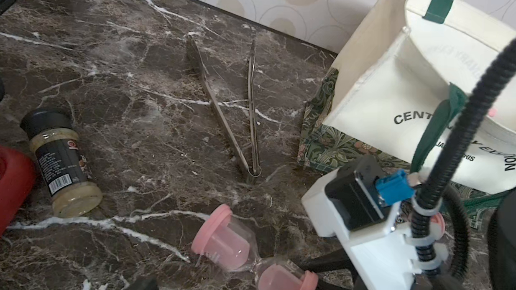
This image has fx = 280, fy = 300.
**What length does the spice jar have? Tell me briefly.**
I make the spice jar about 0.113 m.

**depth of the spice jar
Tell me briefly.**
I'd estimate 0.272 m.

